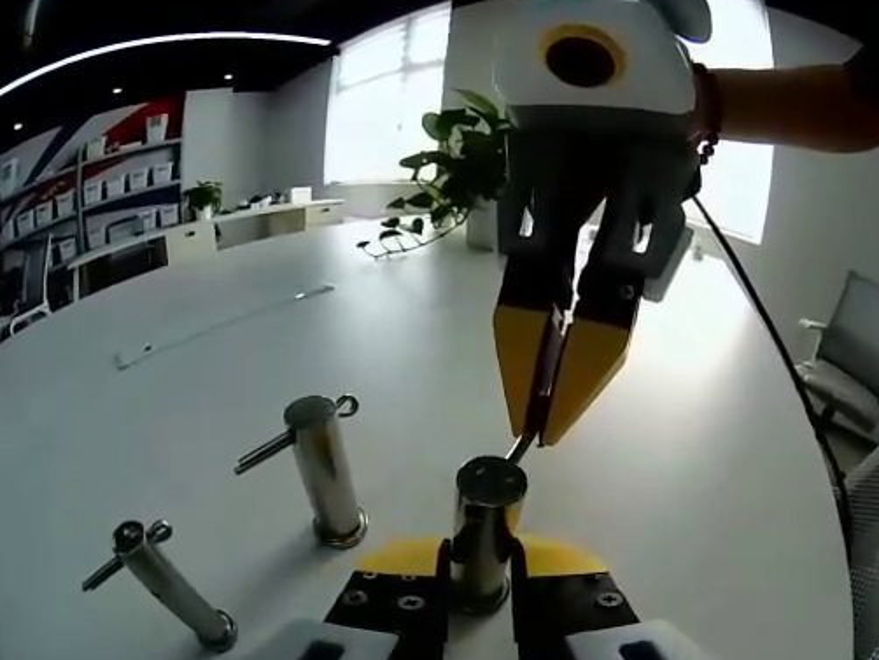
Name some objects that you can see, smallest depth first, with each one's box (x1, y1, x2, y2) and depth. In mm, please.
green potted plant: [373, 89, 511, 257], 638 mm
green potted plant: [184, 180, 222, 221], 2256 mm
white desk: [214, 200, 343, 250], 2962 mm

